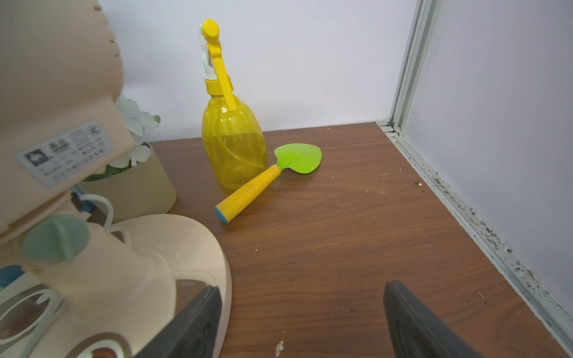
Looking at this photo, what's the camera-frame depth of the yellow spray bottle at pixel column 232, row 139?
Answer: ~26.5 centimeters
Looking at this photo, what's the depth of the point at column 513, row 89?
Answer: ~25.0 centimeters
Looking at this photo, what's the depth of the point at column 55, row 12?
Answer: ~10.1 centimeters
